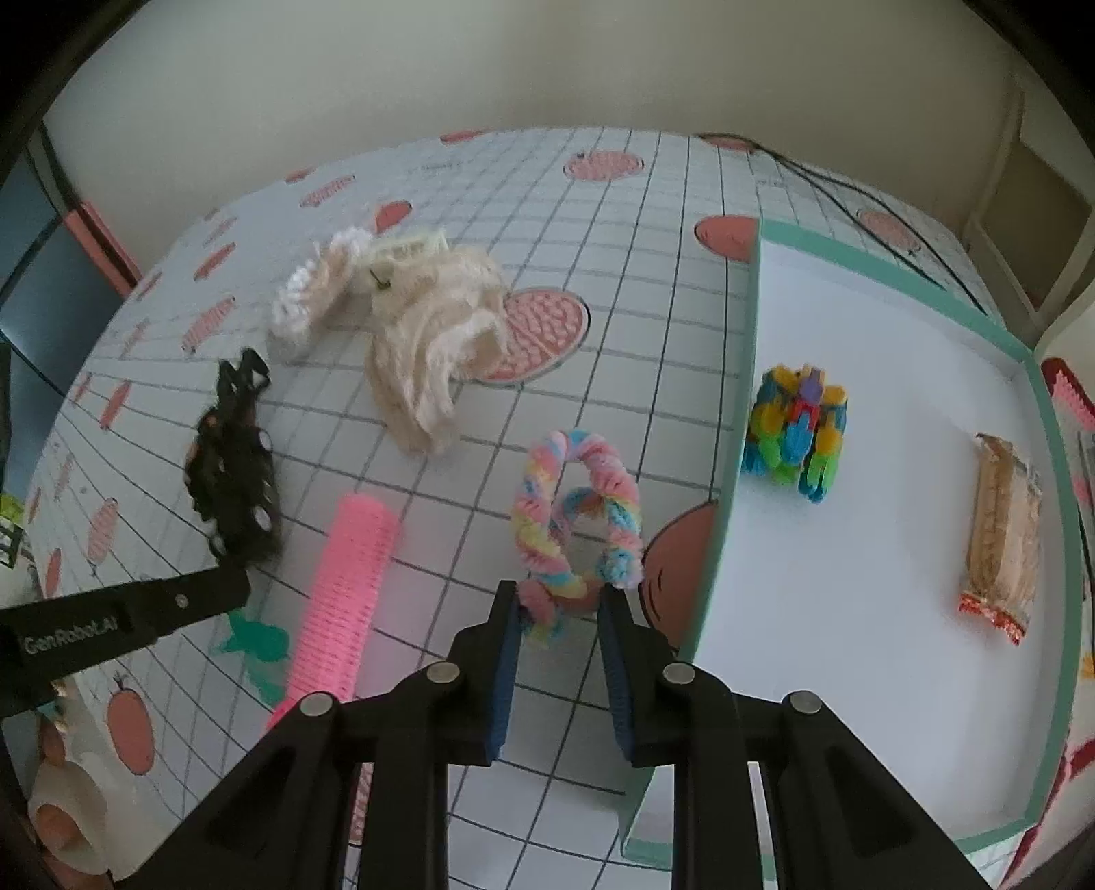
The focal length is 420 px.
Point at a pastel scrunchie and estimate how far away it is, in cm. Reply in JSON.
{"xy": [541, 524], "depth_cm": 10.8}
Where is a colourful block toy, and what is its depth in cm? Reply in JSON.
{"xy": [800, 415], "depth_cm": 12.0}
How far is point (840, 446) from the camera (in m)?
0.123
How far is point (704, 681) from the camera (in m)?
0.072
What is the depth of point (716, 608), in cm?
13.4
